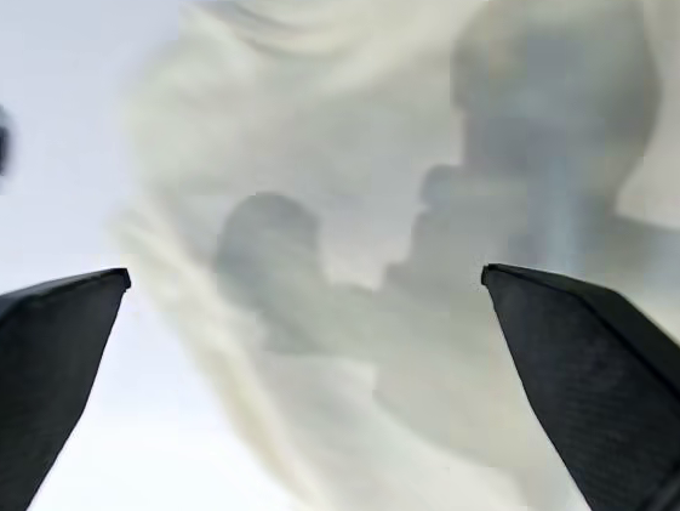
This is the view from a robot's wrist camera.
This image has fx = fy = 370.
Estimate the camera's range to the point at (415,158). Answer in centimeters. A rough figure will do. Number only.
14
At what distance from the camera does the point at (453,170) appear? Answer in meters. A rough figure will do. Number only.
0.14
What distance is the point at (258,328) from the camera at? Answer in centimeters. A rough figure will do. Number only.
17
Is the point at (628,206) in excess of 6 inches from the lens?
No.
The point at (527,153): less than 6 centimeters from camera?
No.
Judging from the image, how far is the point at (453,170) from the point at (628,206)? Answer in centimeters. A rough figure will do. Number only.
5
